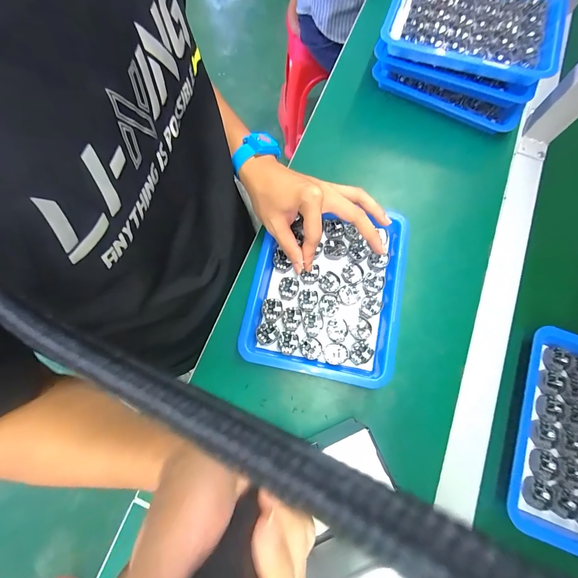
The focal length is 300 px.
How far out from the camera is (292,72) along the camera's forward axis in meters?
1.061

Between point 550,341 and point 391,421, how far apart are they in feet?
0.713

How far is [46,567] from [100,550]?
18.4 cm

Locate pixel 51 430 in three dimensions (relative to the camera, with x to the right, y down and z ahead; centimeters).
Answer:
(-18.6, 11.0, 23.1)

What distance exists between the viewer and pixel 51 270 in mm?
180

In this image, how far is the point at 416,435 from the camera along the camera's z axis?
0.320 m

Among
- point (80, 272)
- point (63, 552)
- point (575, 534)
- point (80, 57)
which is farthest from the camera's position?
point (63, 552)

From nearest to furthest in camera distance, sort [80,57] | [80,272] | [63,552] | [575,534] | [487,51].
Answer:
[80,57] → [80,272] → [575,534] → [487,51] → [63,552]

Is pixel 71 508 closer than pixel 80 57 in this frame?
No

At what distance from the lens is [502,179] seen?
0.424 metres

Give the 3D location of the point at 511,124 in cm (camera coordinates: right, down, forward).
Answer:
(31.8, -23.5, 42.2)

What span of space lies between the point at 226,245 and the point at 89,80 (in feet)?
0.627

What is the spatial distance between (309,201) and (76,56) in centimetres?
20.7

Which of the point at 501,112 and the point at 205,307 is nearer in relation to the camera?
the point at 205,307

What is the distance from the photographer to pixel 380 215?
1.159 feet

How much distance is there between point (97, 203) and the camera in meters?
0.185

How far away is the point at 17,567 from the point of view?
3.131 ft

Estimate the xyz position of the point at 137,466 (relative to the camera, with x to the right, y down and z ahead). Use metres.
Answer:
(-0.102, 0.120, 0.198)

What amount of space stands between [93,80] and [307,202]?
0.644ft

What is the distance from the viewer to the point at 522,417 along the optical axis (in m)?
0.317

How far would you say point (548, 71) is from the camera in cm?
36.3

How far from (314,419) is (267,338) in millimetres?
105

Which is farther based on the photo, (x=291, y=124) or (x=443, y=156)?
(x=291, y=124)
